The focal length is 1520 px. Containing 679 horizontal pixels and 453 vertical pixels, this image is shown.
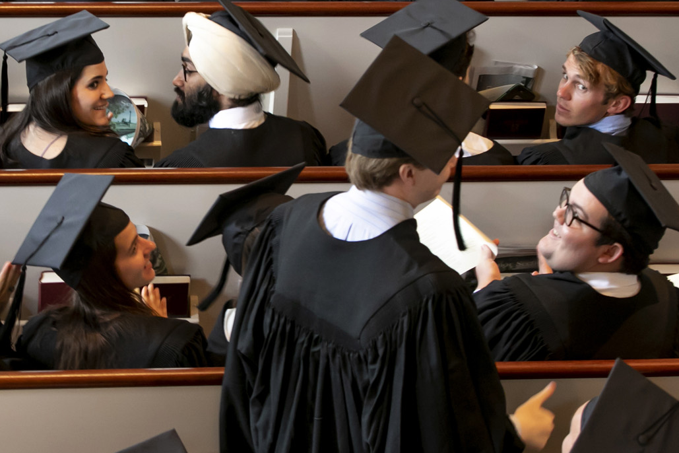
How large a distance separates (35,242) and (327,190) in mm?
932

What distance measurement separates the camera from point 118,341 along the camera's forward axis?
354cm

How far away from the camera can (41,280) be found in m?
4.11

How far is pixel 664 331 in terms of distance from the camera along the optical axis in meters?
3.82

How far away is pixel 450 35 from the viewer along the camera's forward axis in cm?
428

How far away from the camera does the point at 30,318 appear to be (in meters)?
3.88

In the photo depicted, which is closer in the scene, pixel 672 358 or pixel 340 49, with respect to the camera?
pixel 672 358

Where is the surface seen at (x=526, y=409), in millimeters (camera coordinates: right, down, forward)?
(406, 400, 3459)

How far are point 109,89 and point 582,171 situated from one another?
4.39ft

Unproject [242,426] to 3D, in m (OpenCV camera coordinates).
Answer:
(-0.22, 0.44, 3.41)

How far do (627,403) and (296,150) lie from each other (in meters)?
1.44

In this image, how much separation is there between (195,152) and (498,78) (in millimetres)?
1266

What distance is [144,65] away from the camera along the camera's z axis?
15.7 feet

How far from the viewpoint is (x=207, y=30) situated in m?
4.13

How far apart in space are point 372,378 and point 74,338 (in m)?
0.77

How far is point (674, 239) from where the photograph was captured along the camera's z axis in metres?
4.73

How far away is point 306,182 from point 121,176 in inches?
19.5

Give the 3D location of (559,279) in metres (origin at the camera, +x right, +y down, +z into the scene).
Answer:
(0.52, 0.12, 3.75)

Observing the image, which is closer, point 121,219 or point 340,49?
point 121,219

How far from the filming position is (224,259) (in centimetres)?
424
